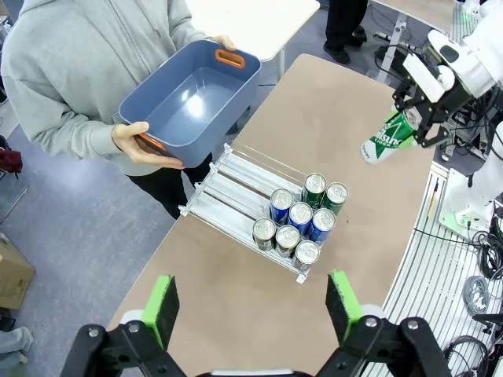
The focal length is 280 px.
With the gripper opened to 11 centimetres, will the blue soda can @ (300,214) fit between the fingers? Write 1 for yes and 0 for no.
1
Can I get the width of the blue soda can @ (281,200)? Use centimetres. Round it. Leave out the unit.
4
